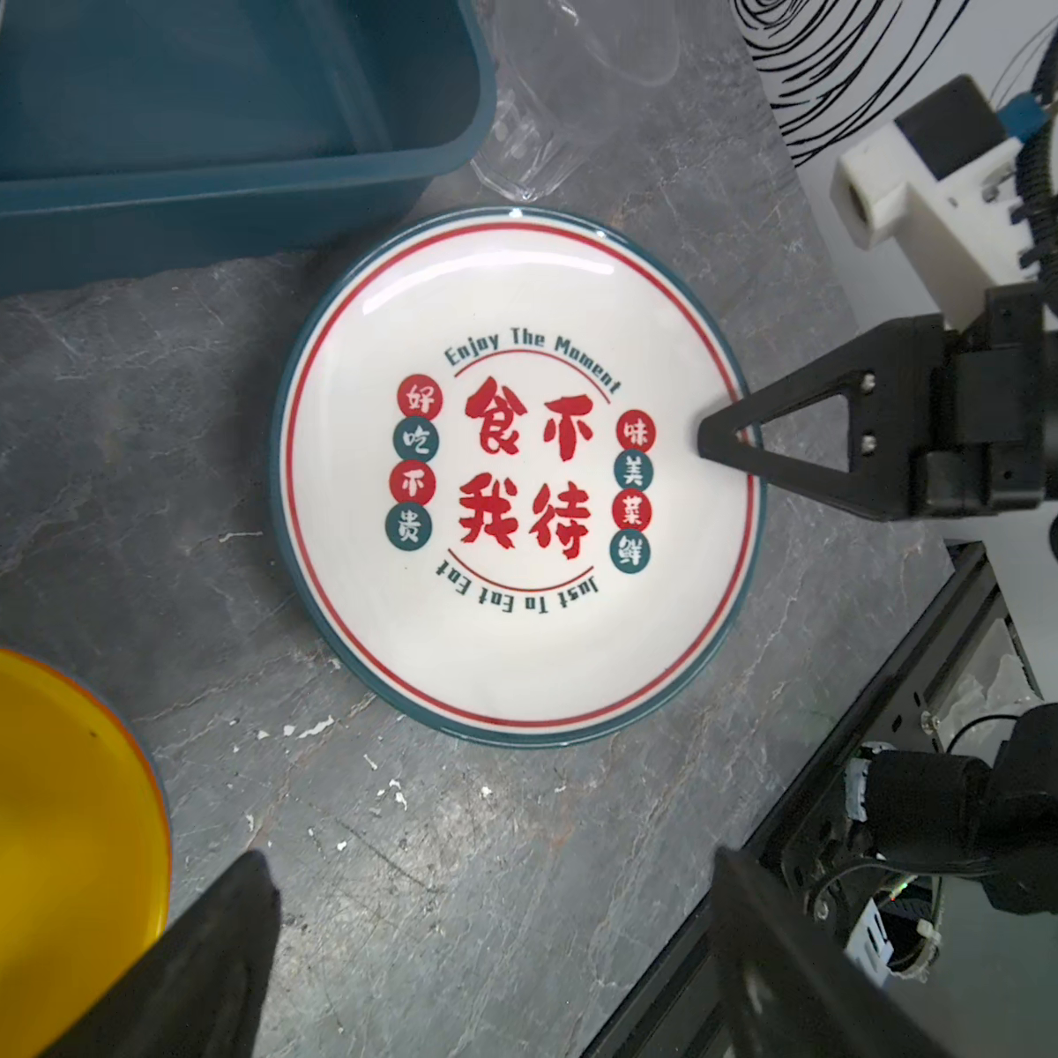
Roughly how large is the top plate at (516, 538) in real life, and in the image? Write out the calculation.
True span ~ 19.6 cm
Opposite edges: (467, 212), (560, 744)
Apparent span = sqrt((560 - 467)**2 + (744 - 212)**2) = 540 px
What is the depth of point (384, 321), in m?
0.228
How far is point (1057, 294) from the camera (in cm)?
19.4
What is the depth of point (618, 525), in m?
0.254
